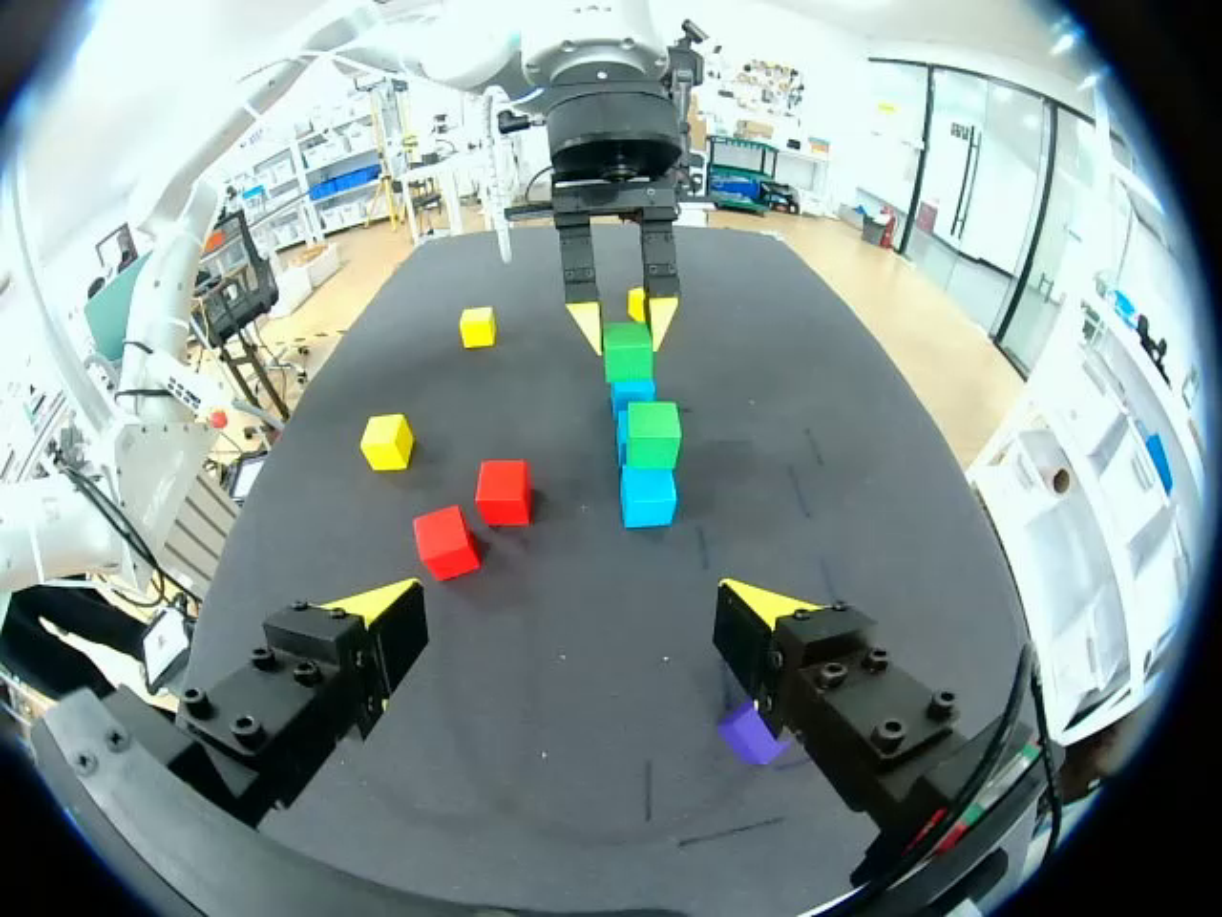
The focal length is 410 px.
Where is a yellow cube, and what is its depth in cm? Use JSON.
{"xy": [388, 440], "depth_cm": 27.1}
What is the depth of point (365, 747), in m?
0.154
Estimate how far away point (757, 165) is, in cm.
326.6
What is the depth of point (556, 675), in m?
0.193
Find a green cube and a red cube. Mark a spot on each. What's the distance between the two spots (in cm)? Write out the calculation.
Green cube: at (655, 434), depth ≈ 22.8 cm
Red cube: at (503, 491), depth ≈ 24.0 cm
Gap in the image plane ≈ 9.6 cm
Depth gap = 24.0 − 22.8 = 1.2 cm
Straight-line distance = √(gap in the image plane² + depth gap²) = √(9.6² + 1.2²) = 9.7 cm
